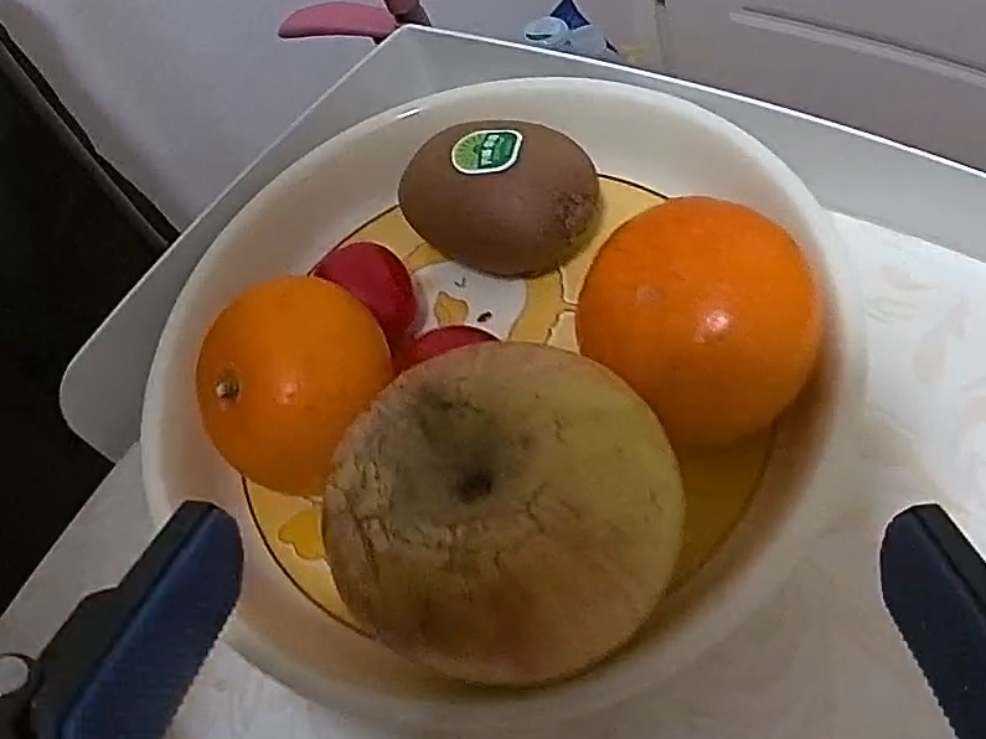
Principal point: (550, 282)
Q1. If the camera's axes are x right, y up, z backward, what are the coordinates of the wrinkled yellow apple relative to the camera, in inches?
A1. [-0.3, -1.5, -4.9]

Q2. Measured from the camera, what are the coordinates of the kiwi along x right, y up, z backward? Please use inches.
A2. [-0.6, 1.1, -8.3]

